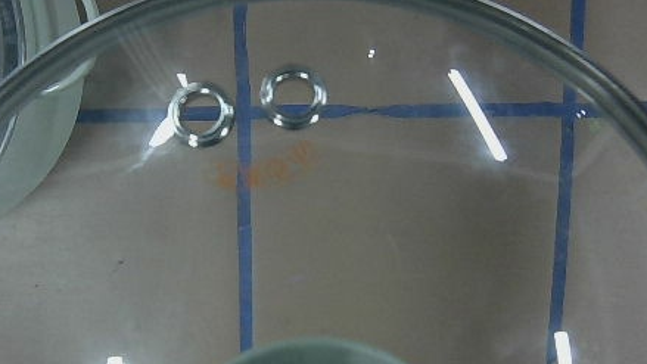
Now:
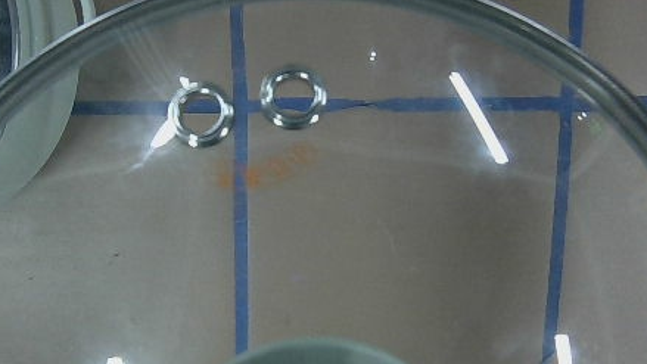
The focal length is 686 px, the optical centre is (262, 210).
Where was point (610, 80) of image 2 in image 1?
moved
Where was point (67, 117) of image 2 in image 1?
[72, 123]
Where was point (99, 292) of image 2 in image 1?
[104, 299]
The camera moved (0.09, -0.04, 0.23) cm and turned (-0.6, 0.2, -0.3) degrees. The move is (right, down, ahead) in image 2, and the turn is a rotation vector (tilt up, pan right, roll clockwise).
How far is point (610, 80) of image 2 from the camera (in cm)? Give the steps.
Match in image 1: it moved, so can't triangulate
Depth ≈ 17.7 cm
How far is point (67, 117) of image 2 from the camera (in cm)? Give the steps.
Match in image 1: (72, 123)
Lens distortion: small
Without the rotation = (72, 123) rotated by (0.6, -0.2, 0.3) degrees = (70, 115)
Disparity in x = 70 - 67 = 3 px, too small to triangulate
Depth ≈ 47.2 cm
